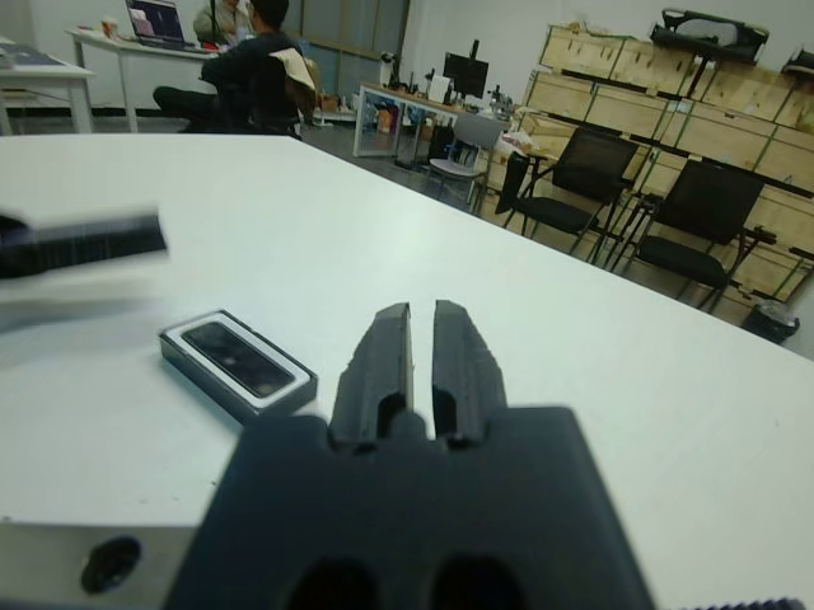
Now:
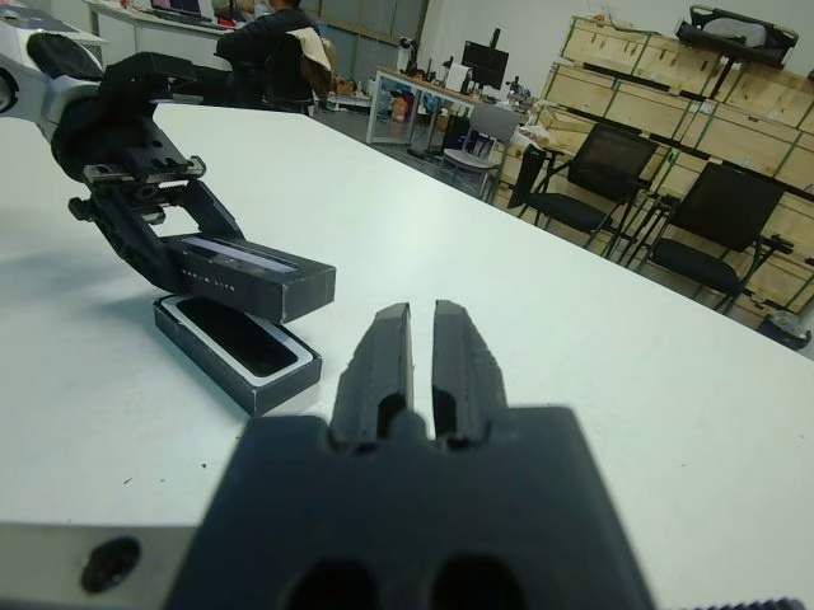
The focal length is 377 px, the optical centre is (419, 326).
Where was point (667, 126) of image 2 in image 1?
[646, 126]
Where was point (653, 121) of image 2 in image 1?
[632, 122]
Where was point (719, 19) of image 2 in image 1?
[691, 21]
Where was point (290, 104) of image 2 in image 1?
[276, 123]
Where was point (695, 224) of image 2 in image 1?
[679, 220]
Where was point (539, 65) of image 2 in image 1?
[519, 73]
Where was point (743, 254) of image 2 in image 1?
[728, 247]
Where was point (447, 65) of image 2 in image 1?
[428, 77]
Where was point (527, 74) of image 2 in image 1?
[507, 82]
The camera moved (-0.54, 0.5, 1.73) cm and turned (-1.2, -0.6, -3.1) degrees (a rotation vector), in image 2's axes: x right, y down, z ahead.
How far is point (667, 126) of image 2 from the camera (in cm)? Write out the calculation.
Match in image 1: (646, 126)
Lens distortion: small
Corrected for the turn = (646, 126) rotated by (1.2, 0.6, 3.1) degrees = (665, 127)
Disparity in x = 665 − 667 = -2 px, too small to triangulate
Depth ≈ 219.9 cm
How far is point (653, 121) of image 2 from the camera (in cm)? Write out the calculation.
Match in image 1: (632, 122)
Lens distortion: small
Corrected for the turn = (632, 122) rotated by (1.2, 0.6, 3.1) degrees = (651, 123)
Disparity in x = 651 − 653 = -2 px, too small to triangulate
Depth ≈ 225.0 cm
